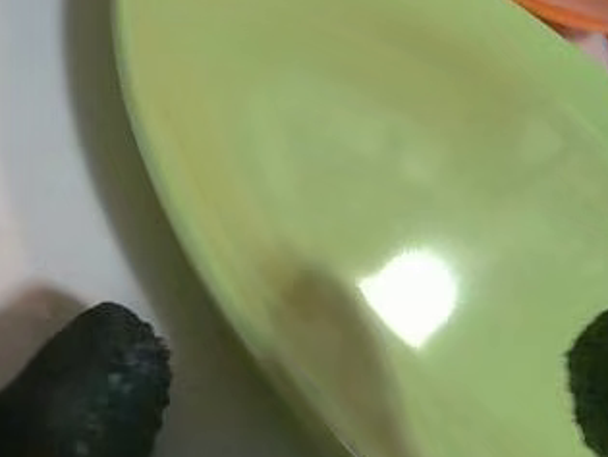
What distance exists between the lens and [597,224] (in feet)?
0.78

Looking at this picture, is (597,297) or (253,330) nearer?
(253,330)

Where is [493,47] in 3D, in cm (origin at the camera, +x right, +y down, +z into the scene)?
(6.3, -6.0, 26.8)

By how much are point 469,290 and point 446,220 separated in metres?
0.02

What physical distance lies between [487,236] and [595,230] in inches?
2.28

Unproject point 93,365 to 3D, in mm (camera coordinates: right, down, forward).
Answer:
(-22, 15, 82)

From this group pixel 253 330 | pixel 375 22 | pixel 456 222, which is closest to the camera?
pixel 253 330

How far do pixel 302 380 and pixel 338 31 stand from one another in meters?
0.12

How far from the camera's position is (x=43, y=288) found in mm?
115

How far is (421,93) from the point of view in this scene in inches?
8.67

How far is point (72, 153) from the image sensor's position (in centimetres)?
13.5

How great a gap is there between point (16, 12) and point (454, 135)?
0.383 feet

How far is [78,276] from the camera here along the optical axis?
119 mm

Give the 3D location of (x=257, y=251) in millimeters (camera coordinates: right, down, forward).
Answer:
(-8, 4, 140)

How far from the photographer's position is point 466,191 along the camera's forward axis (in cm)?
20.1

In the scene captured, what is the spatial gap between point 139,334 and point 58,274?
0.03m

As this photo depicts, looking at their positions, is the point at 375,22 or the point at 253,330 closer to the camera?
the point at 253,330

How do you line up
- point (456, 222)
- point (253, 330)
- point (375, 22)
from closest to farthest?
1. point (253, 330)
2. point (456, 222)
3. point (375, 22)

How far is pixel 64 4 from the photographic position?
16.0 centimetres

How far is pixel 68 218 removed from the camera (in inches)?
4.95

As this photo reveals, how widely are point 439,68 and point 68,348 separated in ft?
0.58

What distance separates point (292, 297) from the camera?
137 millimetres
